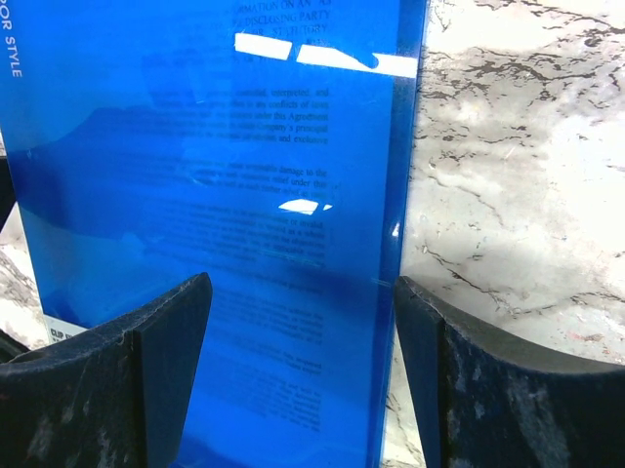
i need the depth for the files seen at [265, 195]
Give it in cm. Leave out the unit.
16.9
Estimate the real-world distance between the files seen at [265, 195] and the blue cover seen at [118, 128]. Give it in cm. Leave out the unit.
9.6
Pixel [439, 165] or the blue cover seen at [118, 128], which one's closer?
pixel [439, 165]
